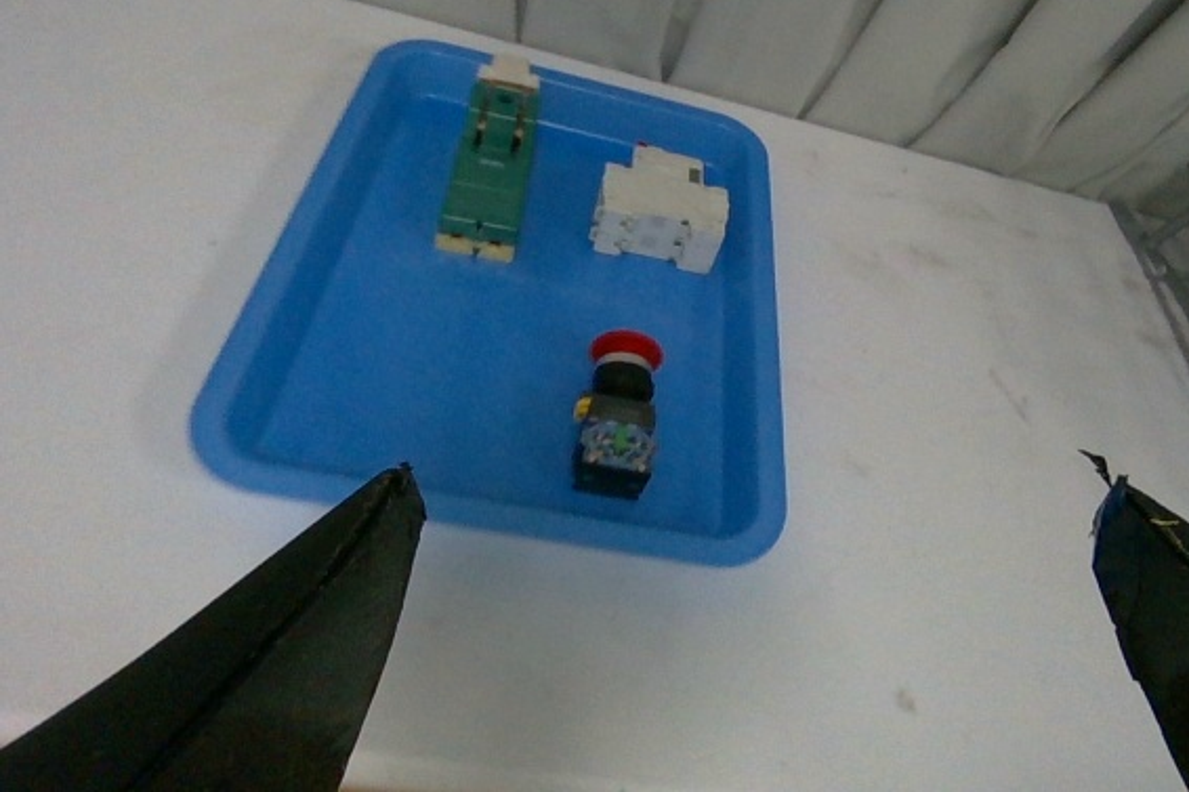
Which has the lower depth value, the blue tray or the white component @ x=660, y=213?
The blue tray
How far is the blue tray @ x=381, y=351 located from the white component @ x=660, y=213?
17.4cm
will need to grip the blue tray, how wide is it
26.2cm
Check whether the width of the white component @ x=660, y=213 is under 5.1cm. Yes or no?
No
